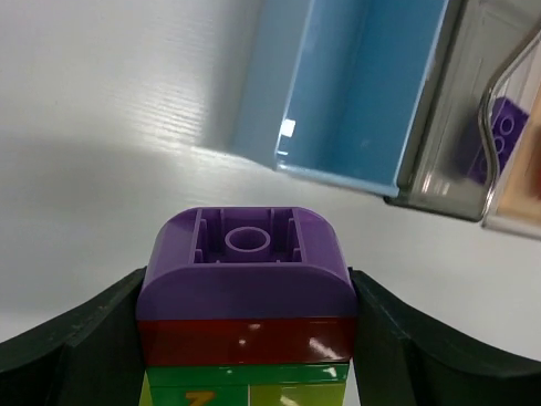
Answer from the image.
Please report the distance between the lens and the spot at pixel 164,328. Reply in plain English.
From where the picture was taken, the spot at pixel 164,328 is about 12.1 cm away.
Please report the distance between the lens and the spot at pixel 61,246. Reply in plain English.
From where the picture was taken, the spot at pixel 61,246 is about 24.1 cm away.
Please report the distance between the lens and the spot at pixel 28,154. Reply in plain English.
From where the picture was taken, the spot at pixel 28,154 is about 22.6 cm away.
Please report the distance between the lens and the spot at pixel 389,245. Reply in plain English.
From where the picture was taken, the spot at pixel 389,245 is about 33.3 cm away.
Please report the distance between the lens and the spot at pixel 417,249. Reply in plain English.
From where the picture was taken, the spot at pixel 417,249 is about 34.4 cm away.
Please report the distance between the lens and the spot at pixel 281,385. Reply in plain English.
From where the picture was taken, the spot at pixel 281,385 is about 13.2 cm away.
